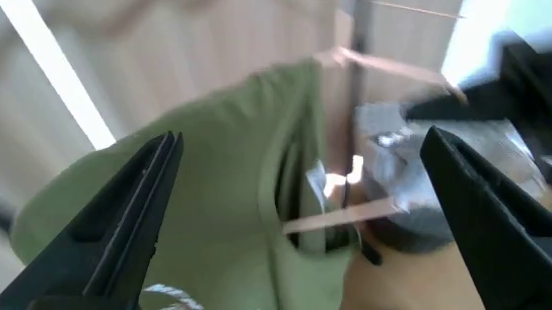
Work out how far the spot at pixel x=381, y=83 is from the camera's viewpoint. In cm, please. Approx. 112.6 cm.
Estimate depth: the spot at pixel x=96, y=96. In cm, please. Approx. 59.6 cm.
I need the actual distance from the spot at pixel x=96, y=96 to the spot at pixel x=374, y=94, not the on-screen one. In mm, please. Approx. 873 mm.
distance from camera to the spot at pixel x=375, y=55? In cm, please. Approx. 101.1 cm.
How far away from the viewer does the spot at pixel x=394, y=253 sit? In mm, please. Approx. 1221 mm.
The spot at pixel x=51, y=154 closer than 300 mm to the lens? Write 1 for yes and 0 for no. 0
